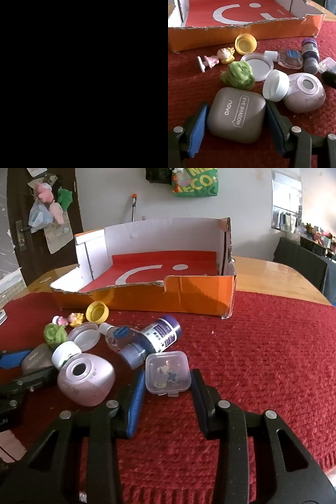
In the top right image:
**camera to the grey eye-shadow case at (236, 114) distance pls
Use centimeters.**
~10.4 centimeters.

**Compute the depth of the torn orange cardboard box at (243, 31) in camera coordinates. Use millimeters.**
~181 millimeters.

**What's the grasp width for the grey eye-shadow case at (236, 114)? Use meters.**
~0.047 meters.

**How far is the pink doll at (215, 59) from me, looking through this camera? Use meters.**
~0.166 meters.

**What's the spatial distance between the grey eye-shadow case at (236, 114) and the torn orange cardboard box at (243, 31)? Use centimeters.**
~12.2 centimeters.

